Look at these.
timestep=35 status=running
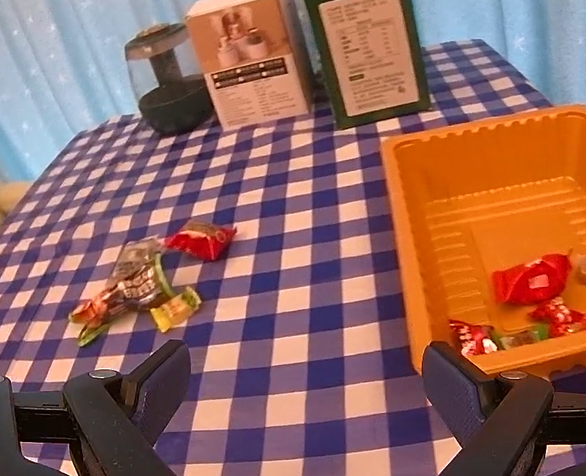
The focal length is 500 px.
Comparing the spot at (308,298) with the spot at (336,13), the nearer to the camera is the spot at (308,298).
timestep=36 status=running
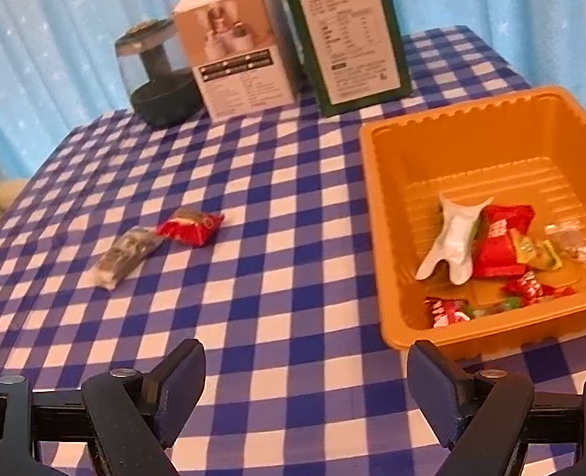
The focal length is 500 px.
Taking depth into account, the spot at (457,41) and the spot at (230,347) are 61.6 cm apart.
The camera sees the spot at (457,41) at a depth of 74.7 cm.
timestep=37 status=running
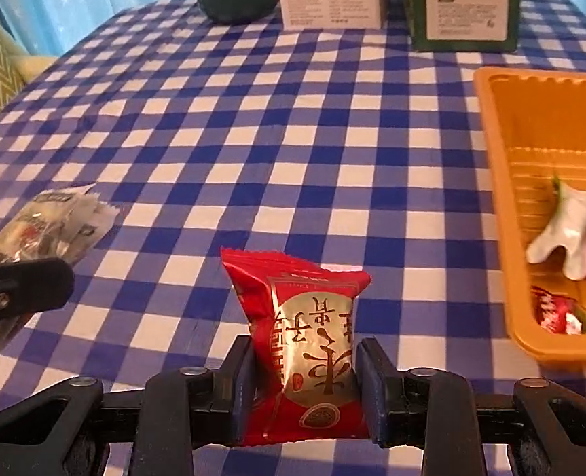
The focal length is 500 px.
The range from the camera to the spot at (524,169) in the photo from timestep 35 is 45.2 cm.
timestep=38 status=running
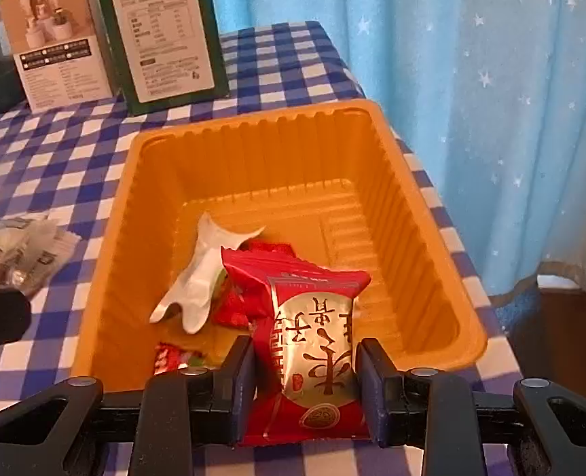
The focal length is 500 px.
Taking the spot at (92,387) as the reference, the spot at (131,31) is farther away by 43.3 cm.
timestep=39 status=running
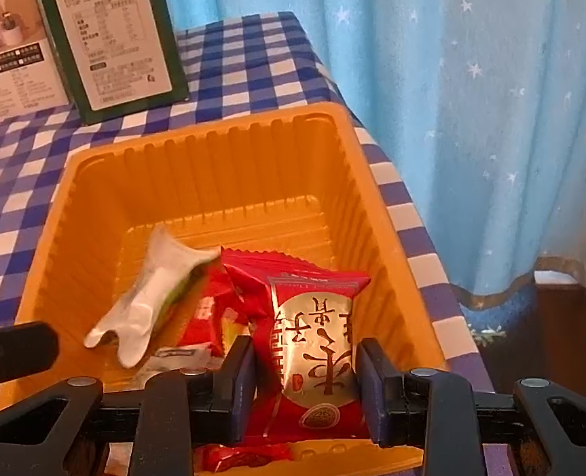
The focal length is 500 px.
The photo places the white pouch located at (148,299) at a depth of 30.7 cm.
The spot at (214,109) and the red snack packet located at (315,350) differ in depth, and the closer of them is the red snack packet located at (315,350).
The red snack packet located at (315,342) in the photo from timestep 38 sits 12.7 cm from the camera.
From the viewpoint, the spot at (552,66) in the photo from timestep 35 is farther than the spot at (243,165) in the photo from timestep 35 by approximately 20.4 cm.
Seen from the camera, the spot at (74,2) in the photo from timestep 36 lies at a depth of 101.1 cm.
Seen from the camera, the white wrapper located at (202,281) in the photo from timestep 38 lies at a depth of 34.4 cm.
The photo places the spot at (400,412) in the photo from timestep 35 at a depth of 31.7 cm.
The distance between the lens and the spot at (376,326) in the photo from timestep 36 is 37.7 cm.
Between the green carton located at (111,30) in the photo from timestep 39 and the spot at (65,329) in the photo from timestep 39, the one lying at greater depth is the green carton located at (111,30) in the photo from timestep 39.
